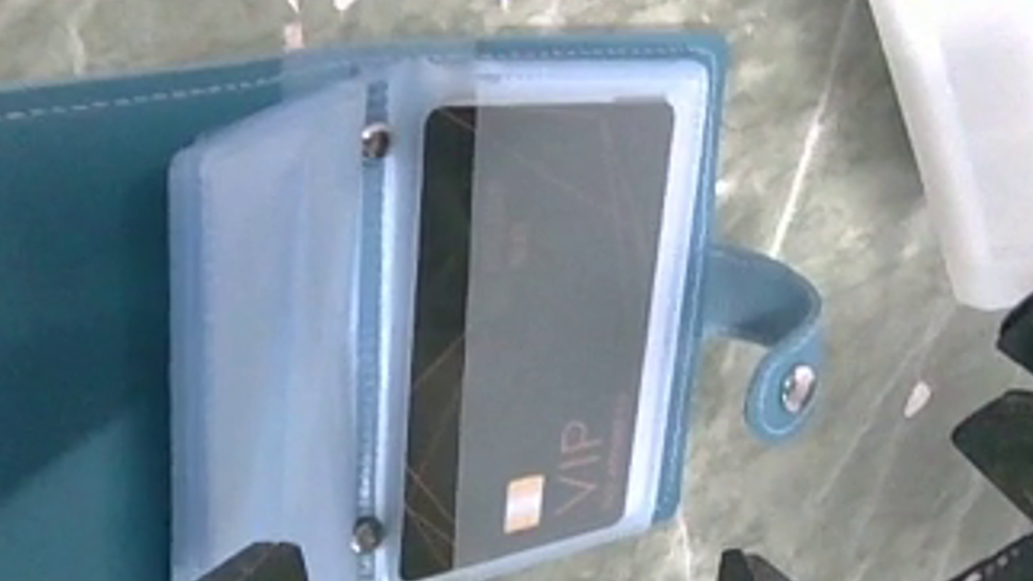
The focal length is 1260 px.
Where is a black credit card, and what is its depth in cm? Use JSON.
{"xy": [543, 197], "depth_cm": 21.7}
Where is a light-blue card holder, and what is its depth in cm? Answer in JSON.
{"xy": [59, 255], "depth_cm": 17.2}
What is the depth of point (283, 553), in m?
0.141
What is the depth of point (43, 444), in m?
0.181
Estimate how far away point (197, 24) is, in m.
0.179
